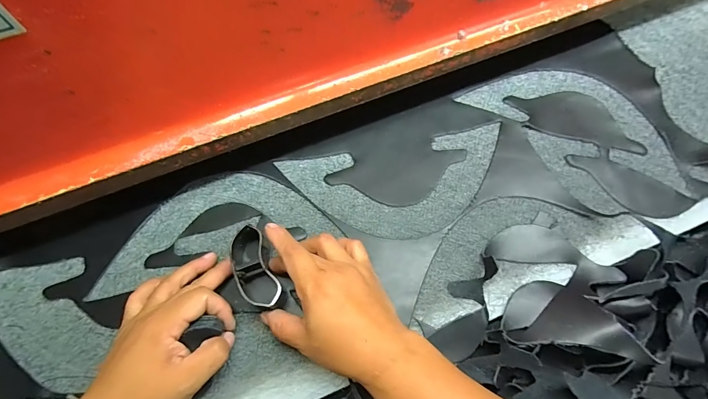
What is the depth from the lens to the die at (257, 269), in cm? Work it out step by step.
Opposite edges: (244, 226), (278, 308)
Physical span across the view: about 8.4 cm
Apparent span = sqrt((278 - 244)^2 + (308 - 226)^2) = 89 px
Focal length: about 350 px
Distance from the camera = focal length * physical span / apparent span = 350 * 8.4 / 89 = 33.0 cm
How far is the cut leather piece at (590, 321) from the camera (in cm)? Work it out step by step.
Opposite edges: (504, 332), (652, 357)
Physical span across the view: about 13.1 cm
Apparent span = sqrt((652 - 504)^2 + (357 - 332)^2) = 150 px
Distance from the camera = focal length * physical span / apparent span = 350 * 13.1 / 150 = 30.6 cm
